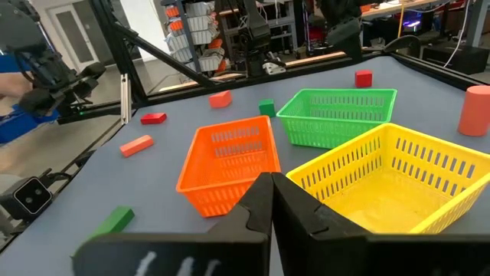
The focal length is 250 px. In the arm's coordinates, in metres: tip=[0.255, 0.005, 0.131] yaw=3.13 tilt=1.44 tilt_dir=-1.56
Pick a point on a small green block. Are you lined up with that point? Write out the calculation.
Small green block: pixel (266, 104)
Going straight down, the gripper lands: below the image
Error right in the image: about 0.007 m
Error up in the image: about 0.376 m
Image right, in the arm's axes = (cos(yaw), sin(yaw)) = (cos(3.13), sin(3.13)) = (-1.000, 0.012)
Image up, in the arm's axes = (-sin(yaw), cos(yaw)) = (-0.012, -1.000)
Move = error right * image right + error up * image up = 0.007 * (-1.000, 0.012) + 0.376 * (-0.012, -1.000) = (-0.012, -0.376) m
New position = tip + move = (0.255, 0.005) + (-0.012, -0.376) = (0.243, -0.371) m
Length of the move = sqrt((-0.012)^2 + (-0.376)^2) = 0.376 m
Lined up (within 0.02 m)? 0.376 >= 0.02, so no
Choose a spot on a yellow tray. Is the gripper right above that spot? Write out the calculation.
Yellow tray: pixel (399, 179)
Going straight down, the gripper lands: below the image
Error right in the image: about 0.138 m
Error up in the image: about 0.136 m
Image right, in the arm's axes = (cos(yaw), sin(yaw)) = (cos(3.13), sin(3.13)) = (-1.000, 0.012)
Image up, in the arm's axes = (-sin(yaw), cos(yaw)) = (-0.012, -1.000)
Move = error right * image right + error up * image up = 0.138 * (-1.000, 0.012) + 0.136 * (-0.012, -1.000) = (-0.140, -0.134) m
New position = tip + move = (0.255, 0.005) + (-0.140, -0.134) = (0.115, -0.129) m
Length of the move = sqrt((-0.140)^2 + (-0.134)^2) = 0.194 m
Lined up (within 0.02 m)? 0.194 >= 0.02, so no
